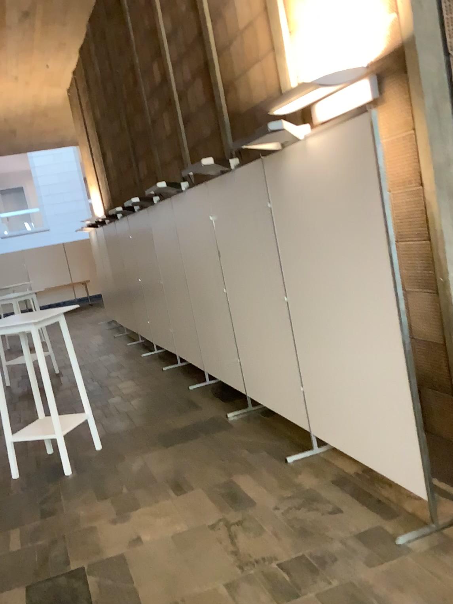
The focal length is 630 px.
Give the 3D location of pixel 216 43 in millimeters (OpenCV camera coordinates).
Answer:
(-77, -1930, 4690)

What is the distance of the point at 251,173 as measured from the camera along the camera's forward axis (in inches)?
158

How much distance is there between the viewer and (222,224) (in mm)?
4756

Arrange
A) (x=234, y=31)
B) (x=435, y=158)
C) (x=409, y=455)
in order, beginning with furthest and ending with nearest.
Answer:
1. (x=234, y=31)
2. (x=409, y=455)
3. (x=435, y=158)

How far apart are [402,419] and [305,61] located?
2.01m

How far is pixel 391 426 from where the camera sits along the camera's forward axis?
3.09 meters

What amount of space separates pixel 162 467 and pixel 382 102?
278cm

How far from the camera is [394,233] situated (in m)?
3.06

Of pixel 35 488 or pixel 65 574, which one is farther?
pixel 35 488

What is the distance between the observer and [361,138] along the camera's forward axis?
2.93 m

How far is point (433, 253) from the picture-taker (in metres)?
2.91

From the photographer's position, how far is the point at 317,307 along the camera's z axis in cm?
355

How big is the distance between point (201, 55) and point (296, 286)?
232 cm

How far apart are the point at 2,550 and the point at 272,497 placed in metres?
1.56

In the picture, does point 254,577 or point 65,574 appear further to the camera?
point 65,574

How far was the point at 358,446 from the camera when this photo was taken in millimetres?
3492

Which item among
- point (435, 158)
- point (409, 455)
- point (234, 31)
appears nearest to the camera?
point (435, 158)

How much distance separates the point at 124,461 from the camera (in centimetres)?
459

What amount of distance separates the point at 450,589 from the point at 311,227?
1.85 m

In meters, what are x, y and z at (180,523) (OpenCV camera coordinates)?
(-0.25, 1.23, 3.45)

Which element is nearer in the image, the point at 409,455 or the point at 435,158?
the point at 435,158

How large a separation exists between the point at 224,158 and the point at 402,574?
8.98ft

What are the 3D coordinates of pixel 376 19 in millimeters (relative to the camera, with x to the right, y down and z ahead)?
(692, -1304, 2903)
